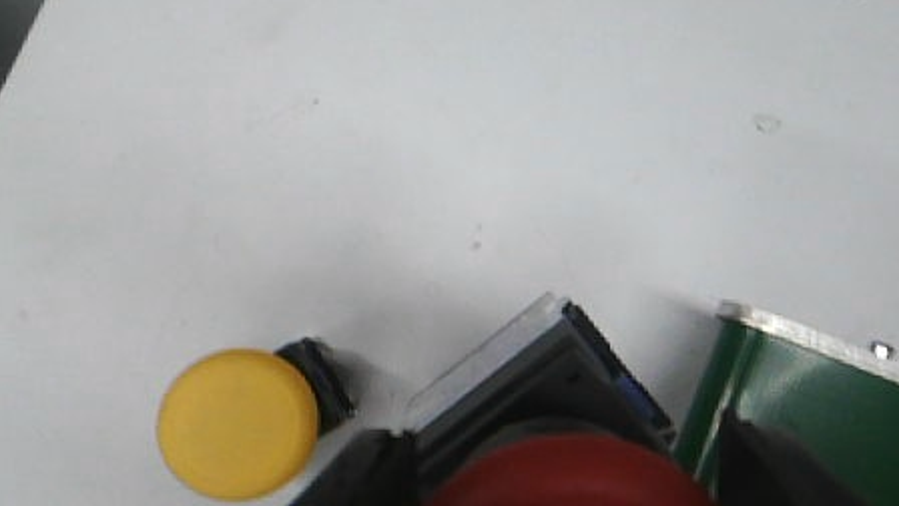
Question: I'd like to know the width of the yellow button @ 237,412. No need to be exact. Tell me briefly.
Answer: Somewhere near 4 centimeters.

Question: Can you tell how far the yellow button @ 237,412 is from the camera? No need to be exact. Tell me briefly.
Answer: Estimated at 24 centimeters.

